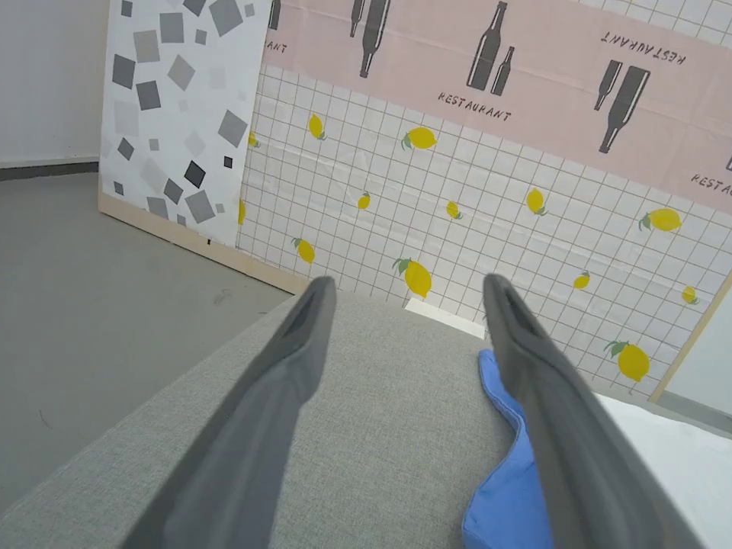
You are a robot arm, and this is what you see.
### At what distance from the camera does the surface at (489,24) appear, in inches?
30.9 in, roughly.

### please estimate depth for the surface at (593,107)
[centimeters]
I'd estimate 77.3 cm.

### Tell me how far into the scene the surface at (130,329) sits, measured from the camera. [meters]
I'd estimate 0.953 m.

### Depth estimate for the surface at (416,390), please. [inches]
Its depth is about 14.9 in.

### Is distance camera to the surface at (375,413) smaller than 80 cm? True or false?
true

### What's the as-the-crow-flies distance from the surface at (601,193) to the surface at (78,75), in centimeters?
Somewhere around 189.6 cm.

